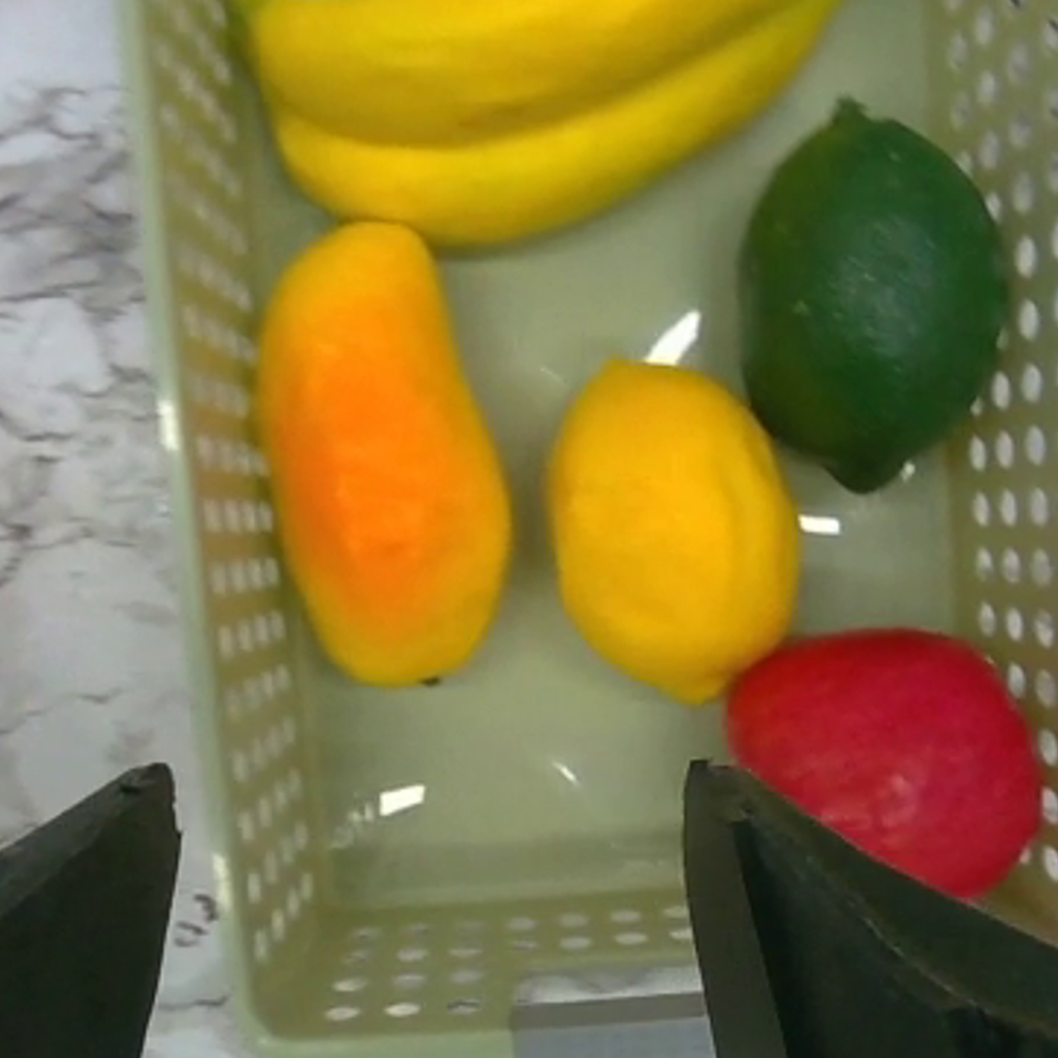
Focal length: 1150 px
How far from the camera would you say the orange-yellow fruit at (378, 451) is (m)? 0.280 m.
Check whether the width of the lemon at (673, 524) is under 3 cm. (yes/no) No.
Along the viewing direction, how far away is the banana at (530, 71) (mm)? 261 mm.
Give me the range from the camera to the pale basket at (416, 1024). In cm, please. 27.0 cm.
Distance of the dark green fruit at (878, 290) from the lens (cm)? 26.1 cm.
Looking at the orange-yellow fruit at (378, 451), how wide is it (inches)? 2.2 in.
